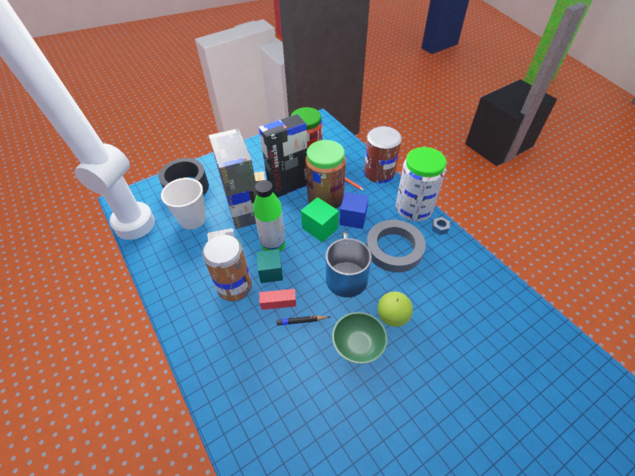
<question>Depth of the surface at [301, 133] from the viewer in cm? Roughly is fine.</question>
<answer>81 centimeters</answer>
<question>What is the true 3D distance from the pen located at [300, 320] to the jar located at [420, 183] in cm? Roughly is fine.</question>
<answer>34 centimeters</answer>
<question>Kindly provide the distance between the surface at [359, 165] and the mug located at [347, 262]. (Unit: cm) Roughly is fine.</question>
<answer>29 centimeters</answer>
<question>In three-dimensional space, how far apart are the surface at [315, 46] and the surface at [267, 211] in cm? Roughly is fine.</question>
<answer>148 centimeters</answer>
